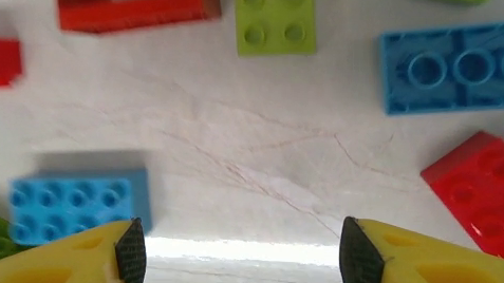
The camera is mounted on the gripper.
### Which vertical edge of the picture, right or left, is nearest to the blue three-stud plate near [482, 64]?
right

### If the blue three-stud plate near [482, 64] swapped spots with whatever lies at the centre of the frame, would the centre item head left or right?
right

